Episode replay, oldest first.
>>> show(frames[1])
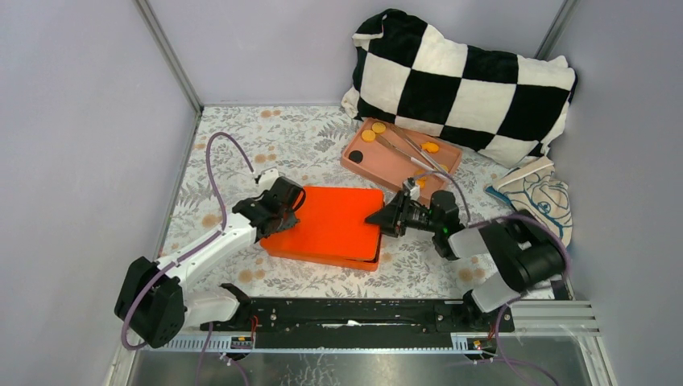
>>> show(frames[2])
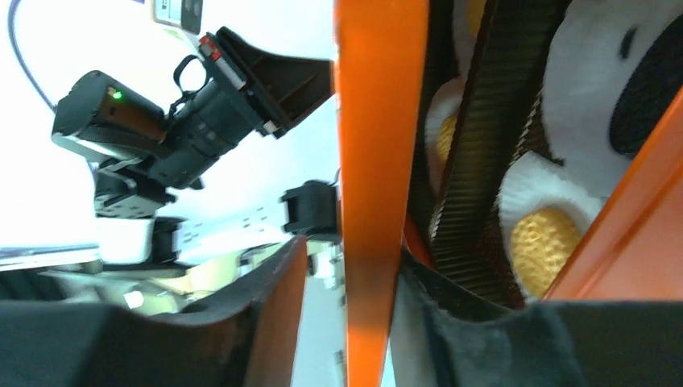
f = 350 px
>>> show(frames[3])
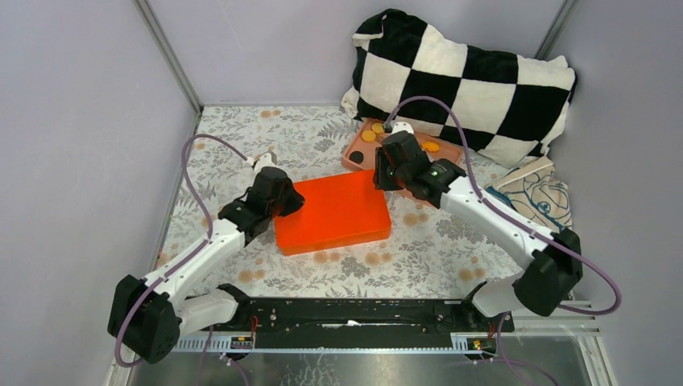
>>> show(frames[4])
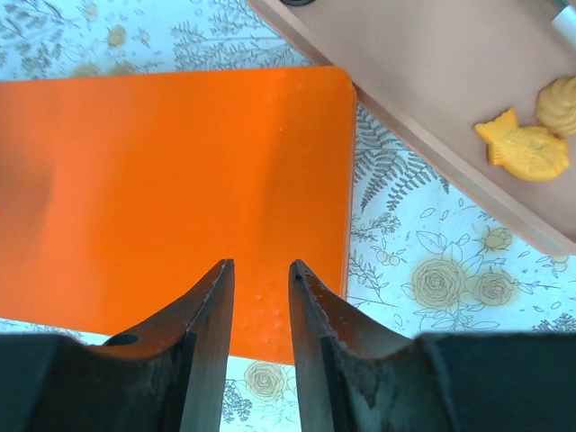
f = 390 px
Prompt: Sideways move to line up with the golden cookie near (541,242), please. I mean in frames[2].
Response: right 10.8cm

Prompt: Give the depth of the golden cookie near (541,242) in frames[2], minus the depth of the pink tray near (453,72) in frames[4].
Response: -9.5cm

